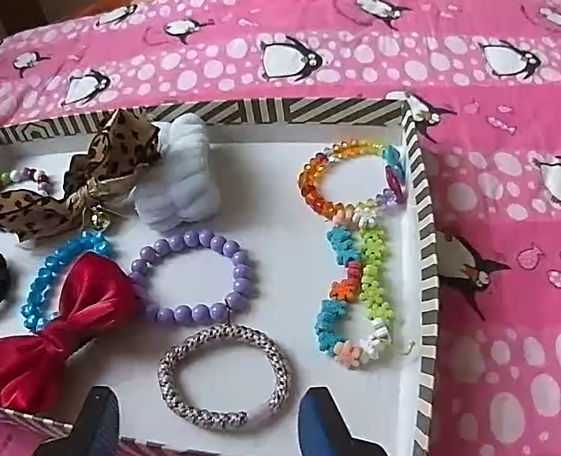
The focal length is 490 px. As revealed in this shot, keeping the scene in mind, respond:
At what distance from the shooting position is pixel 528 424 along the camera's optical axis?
189mm

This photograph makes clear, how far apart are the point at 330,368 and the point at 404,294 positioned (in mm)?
55

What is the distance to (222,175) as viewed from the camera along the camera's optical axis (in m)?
0.318

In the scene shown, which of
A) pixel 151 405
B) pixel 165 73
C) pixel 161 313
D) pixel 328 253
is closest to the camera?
pixel 151 405

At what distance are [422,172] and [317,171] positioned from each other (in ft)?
0.246

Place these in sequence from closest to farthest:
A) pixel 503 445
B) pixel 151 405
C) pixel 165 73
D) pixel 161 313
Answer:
pixel 503 445 < pixel 151 405 < pixel 161 313 < pixel 165 73

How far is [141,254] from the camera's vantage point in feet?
0.882

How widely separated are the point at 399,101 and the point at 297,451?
0.215 m

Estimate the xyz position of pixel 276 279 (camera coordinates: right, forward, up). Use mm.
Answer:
(-2, 257, -27)

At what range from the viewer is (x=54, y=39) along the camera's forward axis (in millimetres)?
502

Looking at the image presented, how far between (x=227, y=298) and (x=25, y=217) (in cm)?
14.5

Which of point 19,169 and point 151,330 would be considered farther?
point 19,169

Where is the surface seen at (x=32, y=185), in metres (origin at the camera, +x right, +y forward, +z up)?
(-0.190, 0.342, 0.037)

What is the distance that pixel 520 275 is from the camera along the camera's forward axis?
0.804 feet

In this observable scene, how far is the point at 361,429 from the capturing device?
0.196 m

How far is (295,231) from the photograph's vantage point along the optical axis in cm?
27.8

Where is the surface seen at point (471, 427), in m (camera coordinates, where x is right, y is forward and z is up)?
(0.088, 0.193, -0.085)

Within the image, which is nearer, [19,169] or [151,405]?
[151,405]

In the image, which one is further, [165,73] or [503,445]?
[165,73]

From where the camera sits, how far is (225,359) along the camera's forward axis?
0.743 ft

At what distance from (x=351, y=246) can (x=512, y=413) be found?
121 millimetres

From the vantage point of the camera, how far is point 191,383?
22.0 centimetres

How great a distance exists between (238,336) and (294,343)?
0.090ft
